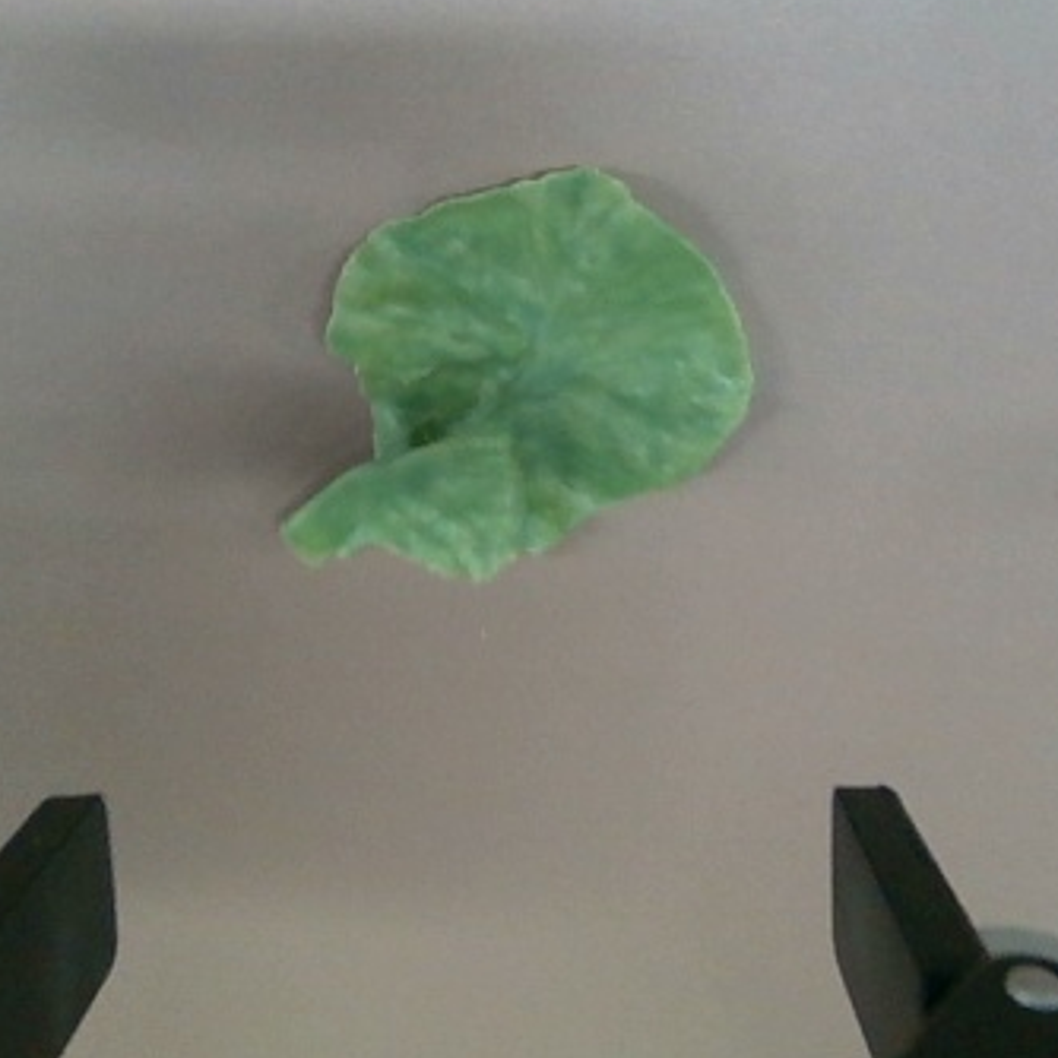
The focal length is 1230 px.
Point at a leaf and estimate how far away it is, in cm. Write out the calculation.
Pixel: (543, 346)
Edges: (409, 221), (565, 532)
Apparent size = sqrt((565 - 409)^2 + (532 - 221)^2) = 348 px
Actual size: about 10.2 cm
Distance from the camera = focal length * actual size / apparent size = 1230 * 10.2 / 348 = 36.1 cm
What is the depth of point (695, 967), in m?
0.418
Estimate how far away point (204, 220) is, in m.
0.337
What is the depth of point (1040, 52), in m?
0.314
